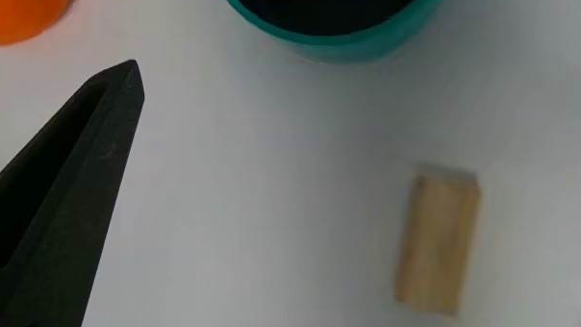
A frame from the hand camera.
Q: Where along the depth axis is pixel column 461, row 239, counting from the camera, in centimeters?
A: Approx. 30.5 centimeters.
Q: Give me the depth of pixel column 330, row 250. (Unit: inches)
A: Approx. 13.0 inches.
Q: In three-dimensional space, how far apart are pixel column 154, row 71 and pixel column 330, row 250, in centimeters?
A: Approx. 14.0 centimeters.
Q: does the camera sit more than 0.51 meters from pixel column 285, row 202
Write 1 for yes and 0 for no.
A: 0
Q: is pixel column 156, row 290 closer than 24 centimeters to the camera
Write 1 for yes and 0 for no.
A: 0
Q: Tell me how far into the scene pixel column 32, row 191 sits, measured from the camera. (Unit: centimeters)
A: Approx. 9.6 centimeters.
